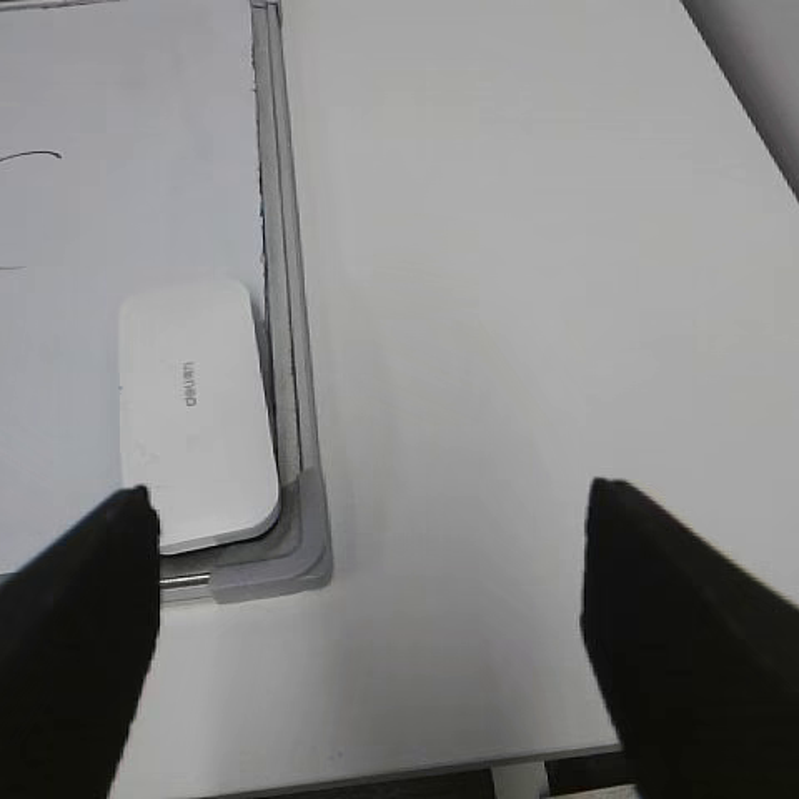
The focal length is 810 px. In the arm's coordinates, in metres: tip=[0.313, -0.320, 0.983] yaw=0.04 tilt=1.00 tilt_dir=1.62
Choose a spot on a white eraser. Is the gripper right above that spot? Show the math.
White eraser: pixel (197, 440)
Going straight down, the gripper lands at: (367, 735)
Gap right in the image ~ -0.064 m
Gap up in the image ~ 0.102 m
Image right, in the arm's axes = (cos(yaw), sin(yaw)) = (cos(0.04), sin(0.04)) = (0.999, 0.040)
Image up, in the arm's axes = (-sin(yaw), cos(yaw)) = (-0.040, 0.999)
Move = gap right * image right + gap up * image up = -0.064 * (0.999, 0.040) + 0.102 * (-0.040, 0.999) = (-0.068, 0.099) m
New position = tip + move = (0.313, -0.320) + (-0.068, 0.099) = (0.245, -0.221) m
Distance to move = sqrt((-0.068)**2 + 0.099**2) = 0.120 m
Lined up (within 0.02 m)? 0.120 >= 0.02, so no
